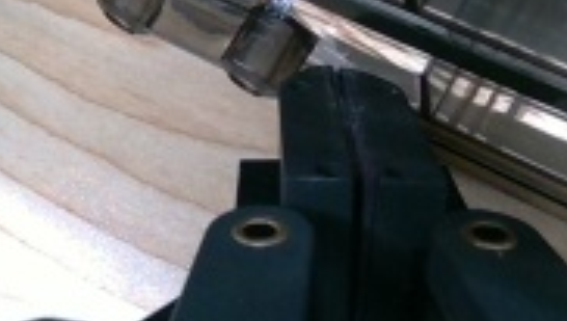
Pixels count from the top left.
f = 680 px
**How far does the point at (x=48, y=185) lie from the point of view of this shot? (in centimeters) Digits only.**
12.5

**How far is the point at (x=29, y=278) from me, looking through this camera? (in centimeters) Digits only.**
12.1

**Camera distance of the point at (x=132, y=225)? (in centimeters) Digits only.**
11.9

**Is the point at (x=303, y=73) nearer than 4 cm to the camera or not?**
No

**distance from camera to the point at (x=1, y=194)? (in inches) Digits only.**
5.0

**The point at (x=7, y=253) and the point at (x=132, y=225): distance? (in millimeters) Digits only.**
24

